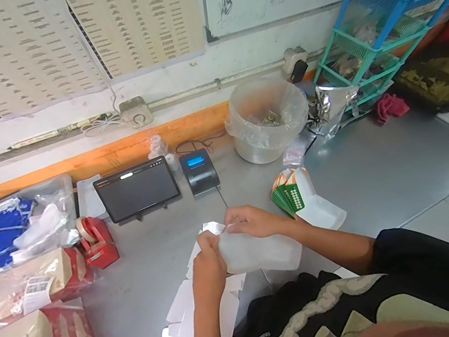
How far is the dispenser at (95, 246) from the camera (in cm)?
63.0
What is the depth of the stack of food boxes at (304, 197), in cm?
64.7
